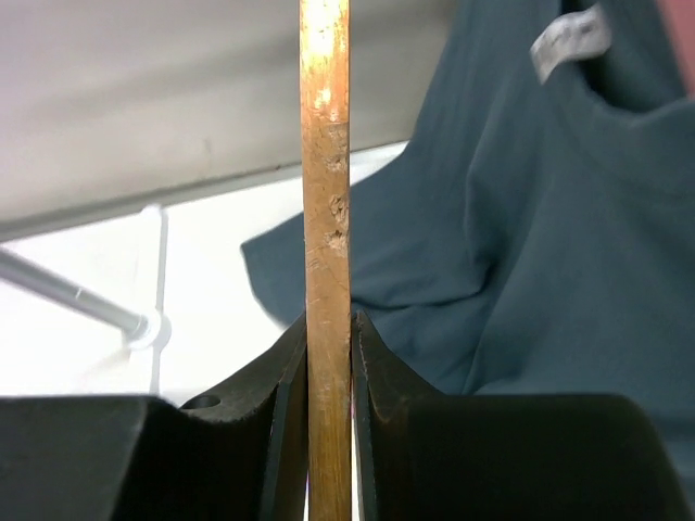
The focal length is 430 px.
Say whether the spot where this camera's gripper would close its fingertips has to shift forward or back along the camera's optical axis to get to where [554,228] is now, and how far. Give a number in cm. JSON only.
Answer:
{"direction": "forward", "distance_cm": 9.5}

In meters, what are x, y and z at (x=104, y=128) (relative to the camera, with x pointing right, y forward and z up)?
(-0.320, 0.555, 0.177)

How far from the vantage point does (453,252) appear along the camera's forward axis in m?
0.490

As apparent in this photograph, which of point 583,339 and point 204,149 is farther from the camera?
point 204,149

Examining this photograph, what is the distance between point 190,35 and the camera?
1.495ft

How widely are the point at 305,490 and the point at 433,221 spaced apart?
443 millimetres

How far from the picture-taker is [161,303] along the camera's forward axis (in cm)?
57.0

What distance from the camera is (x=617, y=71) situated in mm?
174

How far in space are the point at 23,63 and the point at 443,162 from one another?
0.472 metres

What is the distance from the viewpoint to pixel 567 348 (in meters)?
0.245

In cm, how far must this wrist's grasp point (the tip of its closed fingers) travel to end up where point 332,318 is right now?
4.1

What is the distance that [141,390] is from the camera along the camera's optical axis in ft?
1.675

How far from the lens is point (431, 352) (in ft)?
1.480

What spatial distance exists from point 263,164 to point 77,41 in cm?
27.0

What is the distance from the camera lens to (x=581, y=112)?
183mm

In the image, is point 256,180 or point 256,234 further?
point 256,180

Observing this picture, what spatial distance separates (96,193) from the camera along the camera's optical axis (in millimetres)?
669

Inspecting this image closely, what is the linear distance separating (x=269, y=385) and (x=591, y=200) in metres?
0.173

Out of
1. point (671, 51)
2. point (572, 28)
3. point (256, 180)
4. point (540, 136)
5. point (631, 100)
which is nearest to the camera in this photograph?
point (671, 51)

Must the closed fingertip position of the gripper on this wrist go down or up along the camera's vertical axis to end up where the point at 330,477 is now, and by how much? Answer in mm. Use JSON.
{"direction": "down", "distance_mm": 36}

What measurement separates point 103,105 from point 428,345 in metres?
0.484

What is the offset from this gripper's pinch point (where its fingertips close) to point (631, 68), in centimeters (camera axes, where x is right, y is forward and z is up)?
(11.5, 1.6, 9.5)

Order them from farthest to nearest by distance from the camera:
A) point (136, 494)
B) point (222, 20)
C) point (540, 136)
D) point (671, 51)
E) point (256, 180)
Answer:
1. point (256, 180)
2. point (222, 20)
3. point (540, 136)
4. point (671, 51)
5. point (136, 494)

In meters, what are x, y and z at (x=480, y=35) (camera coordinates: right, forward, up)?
(0.100, 0.325, 0.175)

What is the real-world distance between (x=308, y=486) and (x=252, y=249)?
0.489 m

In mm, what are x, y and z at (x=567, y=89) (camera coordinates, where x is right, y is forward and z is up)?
(99, 193, 79)

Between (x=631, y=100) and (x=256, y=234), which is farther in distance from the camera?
(x=256, y=234)
